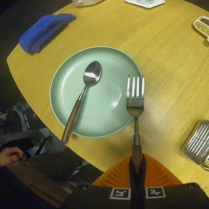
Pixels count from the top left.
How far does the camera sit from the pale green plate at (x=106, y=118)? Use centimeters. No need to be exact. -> 24cm.
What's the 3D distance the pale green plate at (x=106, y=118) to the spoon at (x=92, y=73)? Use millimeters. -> 113mm.
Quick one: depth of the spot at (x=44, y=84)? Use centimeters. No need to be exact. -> 30cm.
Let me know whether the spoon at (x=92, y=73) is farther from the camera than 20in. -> No.
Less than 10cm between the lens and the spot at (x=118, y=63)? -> No.
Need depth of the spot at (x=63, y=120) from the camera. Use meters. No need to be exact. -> 0.25m.
